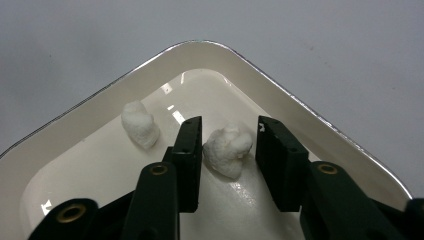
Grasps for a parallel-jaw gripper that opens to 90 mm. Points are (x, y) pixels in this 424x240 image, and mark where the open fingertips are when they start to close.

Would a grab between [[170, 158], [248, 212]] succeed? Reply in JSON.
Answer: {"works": false, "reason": "slips"}

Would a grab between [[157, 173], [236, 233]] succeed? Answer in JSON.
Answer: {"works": false, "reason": "misses"}

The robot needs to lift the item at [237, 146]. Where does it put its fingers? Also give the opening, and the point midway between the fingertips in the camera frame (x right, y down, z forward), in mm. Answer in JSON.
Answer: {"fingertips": [[182, 155], [273, 149]], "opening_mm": 46, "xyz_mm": [8, 16, 109]}

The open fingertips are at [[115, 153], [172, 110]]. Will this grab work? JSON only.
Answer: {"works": true}

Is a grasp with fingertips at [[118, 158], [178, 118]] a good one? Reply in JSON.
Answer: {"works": true}

